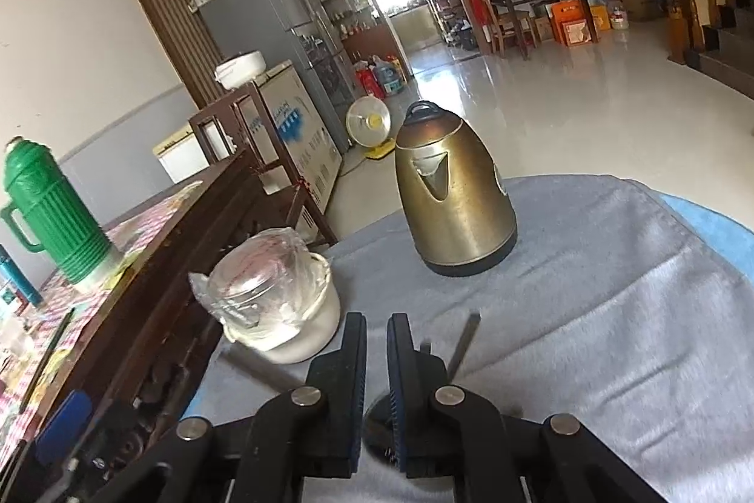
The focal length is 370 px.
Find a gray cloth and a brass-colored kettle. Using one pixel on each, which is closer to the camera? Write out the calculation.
Gray cloth: at (616, 321), depth ≈ 32.9 cm
Brass-colored kettle: at (458, 209), depth ≈ 44.4 cm
Compare the depths: 32.9 < 44.4
Closer to the camera: gray cloth
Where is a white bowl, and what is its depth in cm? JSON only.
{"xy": [239, 69], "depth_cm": 196.0}
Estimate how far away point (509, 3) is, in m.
3.038
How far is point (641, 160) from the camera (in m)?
1.353
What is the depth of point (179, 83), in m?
2.045
